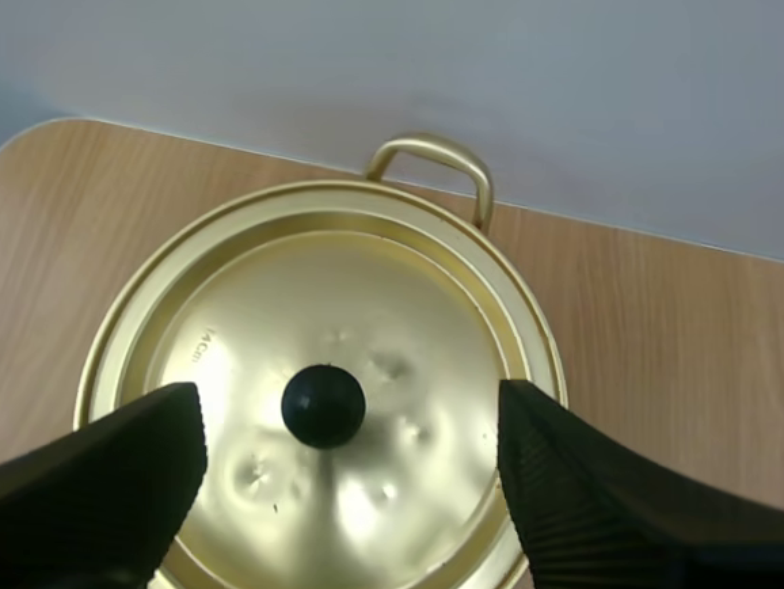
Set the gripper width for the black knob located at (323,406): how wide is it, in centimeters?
2.8 cm
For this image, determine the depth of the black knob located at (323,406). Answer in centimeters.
16.6 cm
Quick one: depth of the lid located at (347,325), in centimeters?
19.4 cm
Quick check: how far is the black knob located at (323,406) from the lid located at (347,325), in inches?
1.4 in
